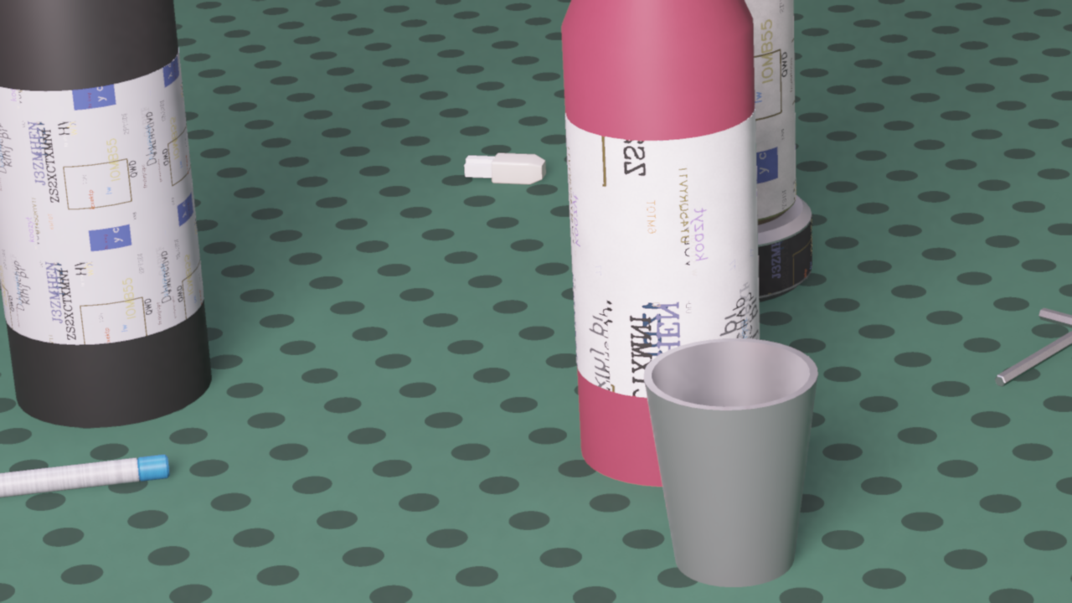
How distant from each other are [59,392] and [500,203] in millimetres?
314

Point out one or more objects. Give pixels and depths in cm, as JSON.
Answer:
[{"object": "cup", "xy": [732, 454], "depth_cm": 103.9}]

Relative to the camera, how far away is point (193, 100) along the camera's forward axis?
1.638 metres

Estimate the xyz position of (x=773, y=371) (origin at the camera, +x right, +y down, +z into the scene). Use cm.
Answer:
(9.2, 2.7, 108.3)

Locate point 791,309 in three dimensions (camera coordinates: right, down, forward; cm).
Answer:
(12.0, 0.4, 131.2)

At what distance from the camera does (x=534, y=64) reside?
1.671m

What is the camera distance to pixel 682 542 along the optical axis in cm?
107.1

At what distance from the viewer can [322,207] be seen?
146.6 cm

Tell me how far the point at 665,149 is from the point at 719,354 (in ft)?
0.271

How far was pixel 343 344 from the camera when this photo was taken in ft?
4.264

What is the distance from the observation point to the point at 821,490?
114.0cm

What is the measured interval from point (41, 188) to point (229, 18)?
61.6cm

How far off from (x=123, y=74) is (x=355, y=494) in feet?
0.658

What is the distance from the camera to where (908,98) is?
1.581m

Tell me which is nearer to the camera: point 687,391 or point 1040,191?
point 687,391

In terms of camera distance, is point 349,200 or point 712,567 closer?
point 712,567

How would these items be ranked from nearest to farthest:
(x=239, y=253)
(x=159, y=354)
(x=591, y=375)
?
(x=591, y=375) < (x=159, y=354) < (x=239, y=253)

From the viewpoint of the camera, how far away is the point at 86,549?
1.123 m
